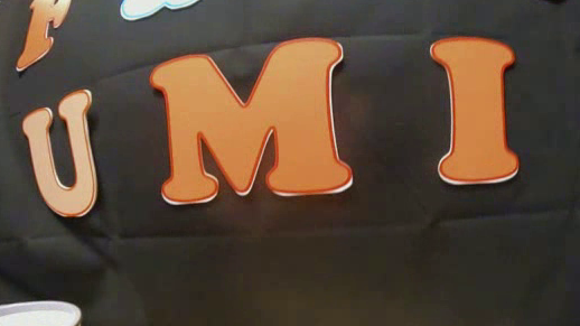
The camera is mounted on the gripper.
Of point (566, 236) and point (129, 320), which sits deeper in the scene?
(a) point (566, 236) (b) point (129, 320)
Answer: b
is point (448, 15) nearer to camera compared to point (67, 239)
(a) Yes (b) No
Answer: a
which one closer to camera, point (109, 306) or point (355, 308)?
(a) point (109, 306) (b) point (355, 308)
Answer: b
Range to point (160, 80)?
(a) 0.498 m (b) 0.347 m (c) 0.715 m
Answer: a
